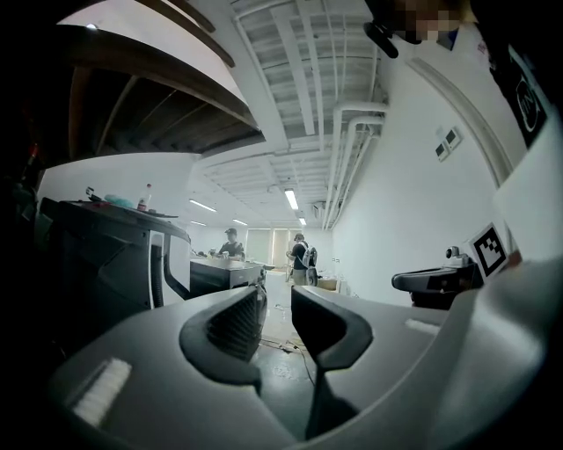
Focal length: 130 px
Which lies at a shorter distance from the camera: the spot at pixel (242, 125) or the spot at pixel (304, 174)? Tell me briefly.
The spot at pixel (242, 125), it seems.
which is nearer, the spot at pixel (372, 122) or the spot at pixel (326, 106)
Tell me briefly.
Should be the spot at pixel (372, 122).
Can you tell how far the spot at pixel (176, 133) is from the camera? Tell me briefly.
Approximately 1059 mm.
How far from the camera would you say the spot at pixel (366, 128) is? Answer in a sentence.
That's 1181 mm.
